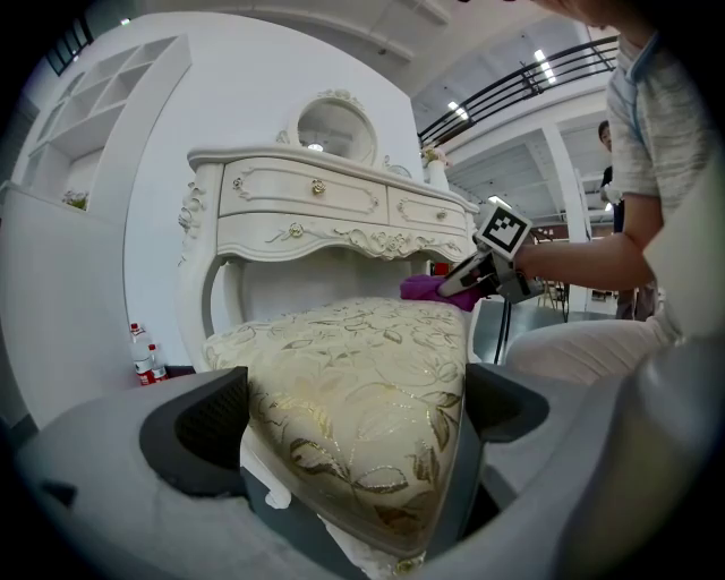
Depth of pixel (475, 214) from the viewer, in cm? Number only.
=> 63
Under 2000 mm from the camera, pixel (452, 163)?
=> no
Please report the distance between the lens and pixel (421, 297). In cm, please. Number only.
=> 32
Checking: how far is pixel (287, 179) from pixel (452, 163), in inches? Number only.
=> 136
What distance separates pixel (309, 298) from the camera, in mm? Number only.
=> 793
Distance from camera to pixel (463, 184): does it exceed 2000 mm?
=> yes
